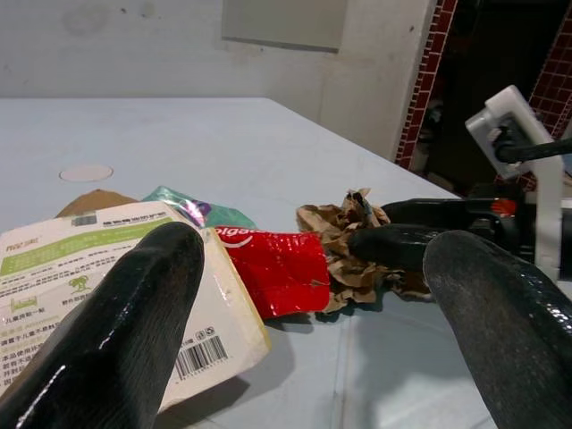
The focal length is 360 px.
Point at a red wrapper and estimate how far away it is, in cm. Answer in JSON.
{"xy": [281, 267], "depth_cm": 22.1}
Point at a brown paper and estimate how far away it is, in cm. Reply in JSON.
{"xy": [354, 277], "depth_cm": 23.3}
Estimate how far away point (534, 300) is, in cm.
6.4
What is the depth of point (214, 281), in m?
0.18
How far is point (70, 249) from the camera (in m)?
0.19
